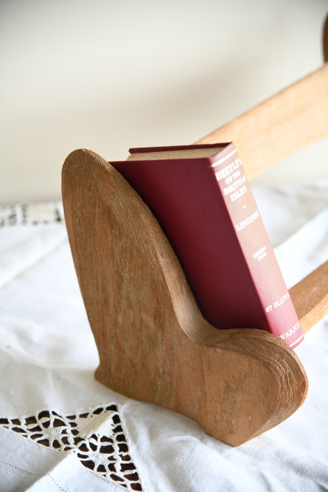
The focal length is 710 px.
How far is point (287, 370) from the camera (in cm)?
48.6
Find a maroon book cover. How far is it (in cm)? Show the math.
Position in the image: (216, 235)
Endpoints: (160, 147), (291, 346)
Apparent span = √((291 - 160)² + (346 - 147)²) = 238 px
True span ≈ 17.0 cm
Depth = focal length × true span / apparent span = 710 × 17.0 / 238 = 50.7 cm
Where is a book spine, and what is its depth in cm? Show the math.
Position in the image: (256, 247)
Endpoints: (222, 151), (293, 347)
Apparent span = √((293 - 222)² + (347 - 151)²) = 208 px
True span ≈ 14.7 cm
Depth = focal length × true span / apparent span = 710 × 14.7 / 208 = 50.2 cm
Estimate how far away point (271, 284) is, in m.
0.514
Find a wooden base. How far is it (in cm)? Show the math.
Position in the image: (166, 317)
Endpoints: (62, 172), (259, 433)
Apparent span = √((259 - 62)² + (433 - 172)²) = 327 px
True span ≈ 24.5 cm
Depth = focal length × true span / apparent span = 710 × 24.5 / 327 = 53.2 cm
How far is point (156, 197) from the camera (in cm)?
51.6
